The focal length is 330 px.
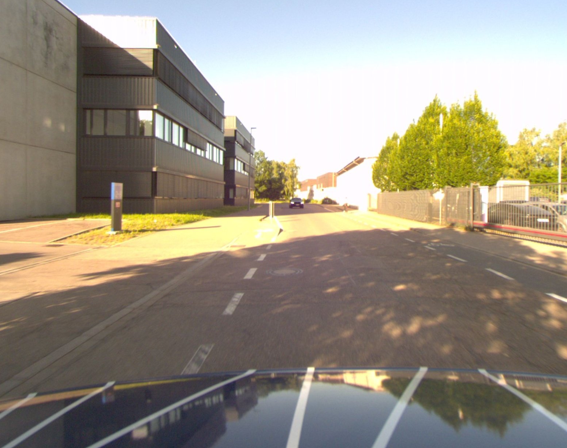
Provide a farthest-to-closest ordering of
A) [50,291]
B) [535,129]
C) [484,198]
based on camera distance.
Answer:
[535,129] → [484,198] → [50,291]

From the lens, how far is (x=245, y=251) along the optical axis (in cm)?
1113

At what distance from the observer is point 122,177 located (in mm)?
19698

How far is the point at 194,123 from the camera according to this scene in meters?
25.9

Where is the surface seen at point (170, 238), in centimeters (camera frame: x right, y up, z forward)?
(-428, -51, 1337)

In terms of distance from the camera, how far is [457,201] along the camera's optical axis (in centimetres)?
1602

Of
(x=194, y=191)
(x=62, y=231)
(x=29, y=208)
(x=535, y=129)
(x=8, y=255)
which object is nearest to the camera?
(x=8, y=255)

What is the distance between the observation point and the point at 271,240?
13.4 metres

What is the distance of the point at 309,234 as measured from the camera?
15.2 metres

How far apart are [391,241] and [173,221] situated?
36.4 feet

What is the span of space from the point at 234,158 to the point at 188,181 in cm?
1765

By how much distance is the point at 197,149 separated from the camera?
2708 centimetres

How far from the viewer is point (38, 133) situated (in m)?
17.1

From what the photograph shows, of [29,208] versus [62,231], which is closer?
[62,231]

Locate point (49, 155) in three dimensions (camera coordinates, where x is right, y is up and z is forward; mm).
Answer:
(-11837, 3563, 17960)

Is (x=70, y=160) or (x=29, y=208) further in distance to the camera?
(x=70, y=160)

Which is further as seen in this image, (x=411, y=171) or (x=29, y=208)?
(x=411, y=171)

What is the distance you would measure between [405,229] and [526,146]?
4974 cm

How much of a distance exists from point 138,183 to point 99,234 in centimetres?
726

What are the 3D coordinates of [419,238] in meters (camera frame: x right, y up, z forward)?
(5.97, -0.61, 14.11)

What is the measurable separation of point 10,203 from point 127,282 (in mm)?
12508

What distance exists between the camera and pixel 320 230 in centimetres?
1689

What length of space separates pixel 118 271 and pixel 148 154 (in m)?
12.9
